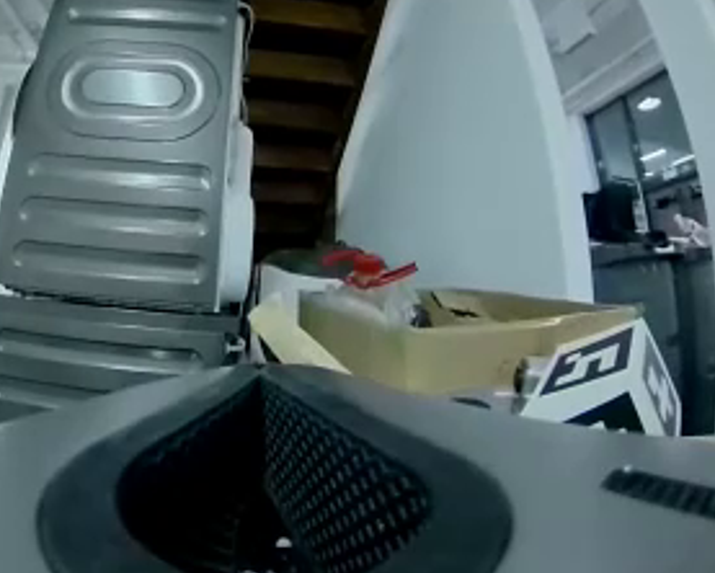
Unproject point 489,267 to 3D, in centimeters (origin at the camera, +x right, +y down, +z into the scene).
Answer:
(41.6, -5.1, 126.3)

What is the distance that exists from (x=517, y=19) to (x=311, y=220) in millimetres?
1975

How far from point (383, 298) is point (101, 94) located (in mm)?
752

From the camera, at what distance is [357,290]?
84.8cm

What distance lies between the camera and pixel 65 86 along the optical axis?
0.599 metres

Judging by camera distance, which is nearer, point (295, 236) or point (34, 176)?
point (34, 176)

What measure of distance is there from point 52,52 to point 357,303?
0.889 m

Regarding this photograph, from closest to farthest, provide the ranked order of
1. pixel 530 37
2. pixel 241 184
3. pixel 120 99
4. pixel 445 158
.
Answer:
pixel 120 99
pixel 241 184
pixel 530 37
pixel 445 158

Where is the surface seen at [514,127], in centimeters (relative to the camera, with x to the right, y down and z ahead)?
(48.9, -44.5, 110.0)

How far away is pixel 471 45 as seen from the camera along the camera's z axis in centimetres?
122.3

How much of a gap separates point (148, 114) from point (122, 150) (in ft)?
0.325

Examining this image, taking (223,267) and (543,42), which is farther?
(543,42)

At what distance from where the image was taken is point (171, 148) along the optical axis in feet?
2.284

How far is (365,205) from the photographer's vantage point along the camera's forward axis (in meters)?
2.266

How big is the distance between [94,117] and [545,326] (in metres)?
0.944

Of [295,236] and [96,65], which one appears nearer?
[96,65]

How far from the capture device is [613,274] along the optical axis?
1224 mm

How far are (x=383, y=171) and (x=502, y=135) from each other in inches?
36.15

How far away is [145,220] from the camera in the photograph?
68.0 cm

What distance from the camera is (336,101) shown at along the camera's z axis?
2016mm

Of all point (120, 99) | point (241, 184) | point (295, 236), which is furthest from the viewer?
point (295, 236)

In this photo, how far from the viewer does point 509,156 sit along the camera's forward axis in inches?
44.79

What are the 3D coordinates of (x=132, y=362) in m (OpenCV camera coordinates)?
(-0.412, 0.165, 0.673)
